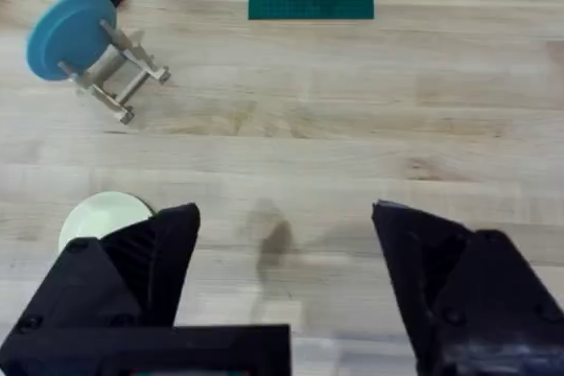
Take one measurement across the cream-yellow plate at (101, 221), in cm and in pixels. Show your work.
True size ~ 9.8 cm
Edges: (61, 231), (139, 199)
Apparent size = sqrt((139 - 61)**2 + (231 - 199)**2) = 84 px
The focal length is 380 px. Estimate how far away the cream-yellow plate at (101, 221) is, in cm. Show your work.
Depth = focal length * true size / apparent size = 380 * 9.8 / 84 = 44.3 cm
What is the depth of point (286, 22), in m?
0.487
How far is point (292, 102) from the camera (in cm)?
46.6
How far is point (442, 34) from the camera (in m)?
0.476
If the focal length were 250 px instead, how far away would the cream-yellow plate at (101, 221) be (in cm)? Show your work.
Depth = focal length * true size / apparent size = 250 * 9.8 / 84 = 29.2 cm
